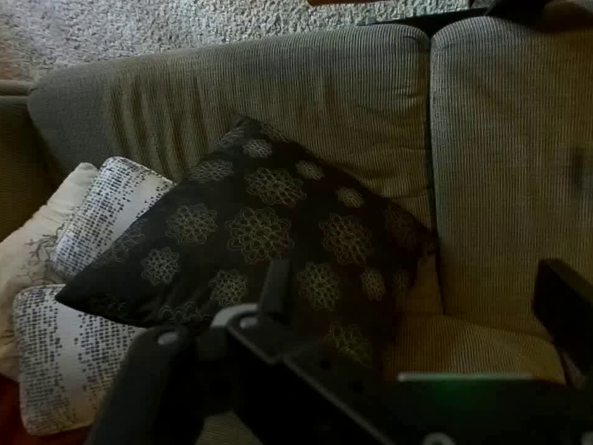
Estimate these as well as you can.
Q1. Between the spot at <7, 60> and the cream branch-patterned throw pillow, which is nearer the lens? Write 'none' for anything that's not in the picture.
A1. The cream branch-patterned throw pillow, by the look of it.

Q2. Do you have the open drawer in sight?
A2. No

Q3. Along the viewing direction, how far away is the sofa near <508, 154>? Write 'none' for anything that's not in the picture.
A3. Roughly 795 mm.

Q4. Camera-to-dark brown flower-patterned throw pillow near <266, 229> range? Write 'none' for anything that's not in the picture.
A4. The dark brown flower-patterned throw pillow near <266, 229> sits about 690 mm away.

